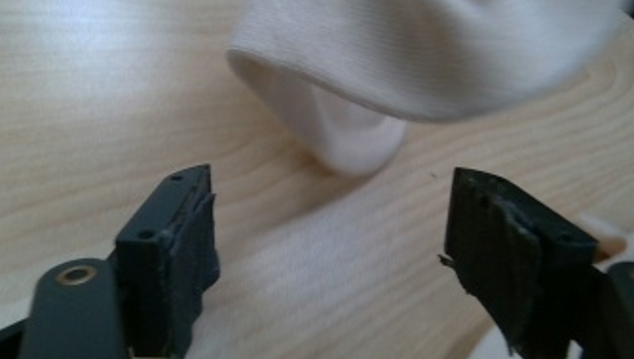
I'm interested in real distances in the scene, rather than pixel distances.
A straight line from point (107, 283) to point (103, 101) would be 9.8 cm long.
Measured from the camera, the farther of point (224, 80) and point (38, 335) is point (224, 80).
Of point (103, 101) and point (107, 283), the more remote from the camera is point (103, 101).
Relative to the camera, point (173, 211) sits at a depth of 7.2 cm.
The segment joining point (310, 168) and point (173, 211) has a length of 8.8 cm.
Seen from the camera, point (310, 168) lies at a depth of 15.6 cm.
